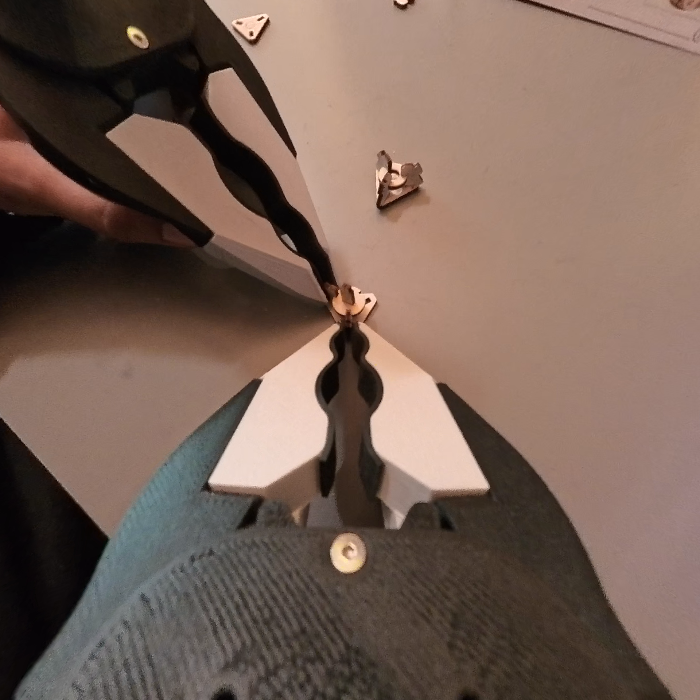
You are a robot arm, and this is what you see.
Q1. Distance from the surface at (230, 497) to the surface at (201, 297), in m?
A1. 0.146

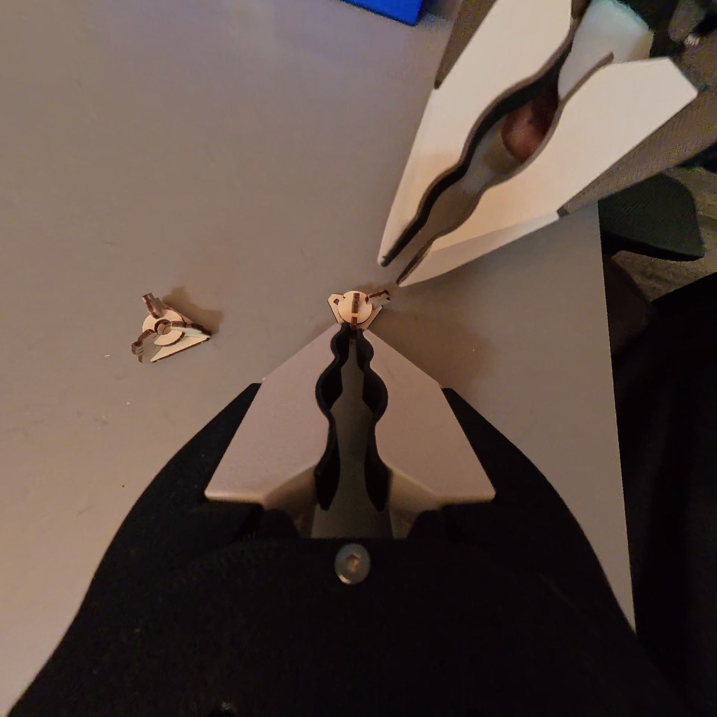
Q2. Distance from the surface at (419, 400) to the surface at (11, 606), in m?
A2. 0.172

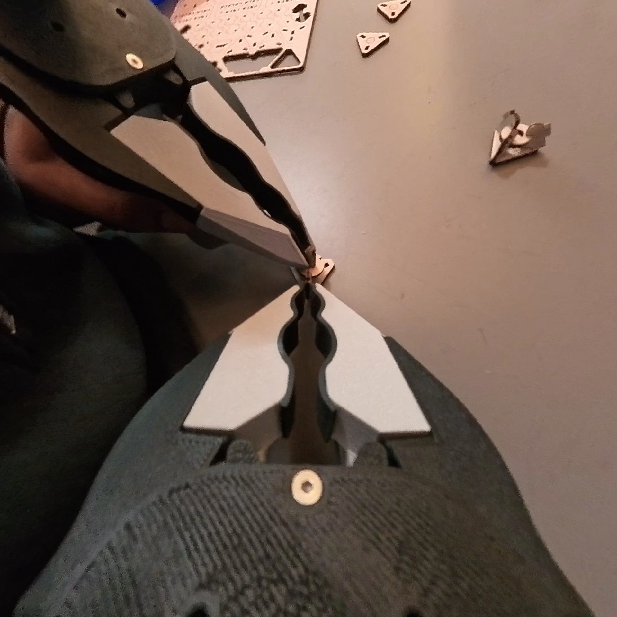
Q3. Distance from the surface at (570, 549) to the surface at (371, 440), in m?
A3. 0.122

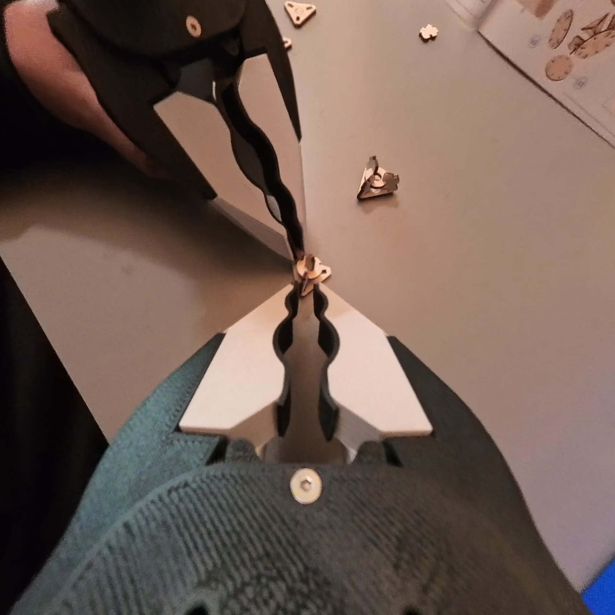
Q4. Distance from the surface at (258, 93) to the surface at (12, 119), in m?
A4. 0.152

